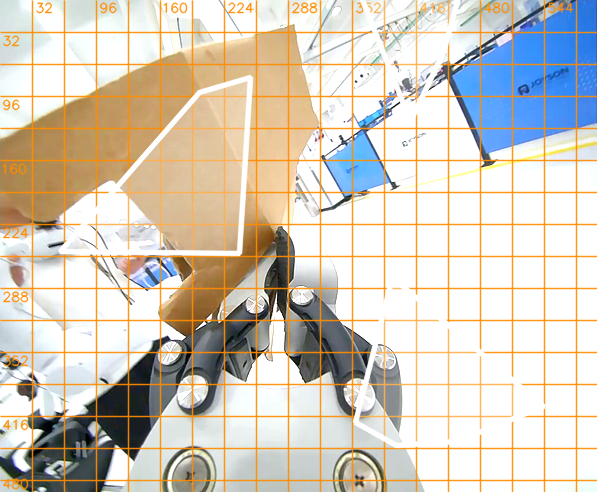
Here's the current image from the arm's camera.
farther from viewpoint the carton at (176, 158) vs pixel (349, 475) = The carton at (176, 158)
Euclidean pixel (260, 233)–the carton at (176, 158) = 48 mm
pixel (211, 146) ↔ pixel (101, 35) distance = 4261 mm
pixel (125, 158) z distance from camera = 73 mm
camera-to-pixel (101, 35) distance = 2608 mm
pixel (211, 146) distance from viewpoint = 86 mm
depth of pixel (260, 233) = 111 mm
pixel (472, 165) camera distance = 2518 mm
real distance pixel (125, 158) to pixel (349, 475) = 106 mm
